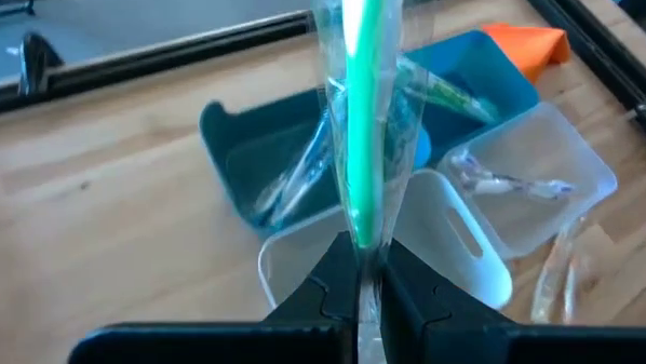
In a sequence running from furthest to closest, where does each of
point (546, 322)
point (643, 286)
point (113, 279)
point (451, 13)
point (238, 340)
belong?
point (451, 13) > point (643, 286) > point (546, 322) > point (113, 279) > point (238, 340)

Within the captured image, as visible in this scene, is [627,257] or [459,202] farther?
[627,257]

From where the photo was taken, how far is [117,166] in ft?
1.19

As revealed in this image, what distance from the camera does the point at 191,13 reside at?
154.9cm

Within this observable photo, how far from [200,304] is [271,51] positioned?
0.32 meters

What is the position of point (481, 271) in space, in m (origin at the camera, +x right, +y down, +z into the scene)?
(0.149, 0.085, 0.324)

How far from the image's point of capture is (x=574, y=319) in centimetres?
38.1

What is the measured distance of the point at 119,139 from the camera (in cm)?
37.5

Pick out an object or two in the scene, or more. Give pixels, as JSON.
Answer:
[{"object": "clear wrapper", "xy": [359, 111]}]

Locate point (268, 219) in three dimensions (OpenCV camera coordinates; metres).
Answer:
(-0.055, 0.038, 0.352)

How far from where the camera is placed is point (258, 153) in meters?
0.39

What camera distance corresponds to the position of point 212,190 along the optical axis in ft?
1.22

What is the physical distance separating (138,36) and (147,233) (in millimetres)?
1409

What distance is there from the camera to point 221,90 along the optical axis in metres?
0.42

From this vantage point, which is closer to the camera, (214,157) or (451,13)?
(214,157)

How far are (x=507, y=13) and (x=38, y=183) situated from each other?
695 mm

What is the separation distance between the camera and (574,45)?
22.53 inches

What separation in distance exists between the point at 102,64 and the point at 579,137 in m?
0.55
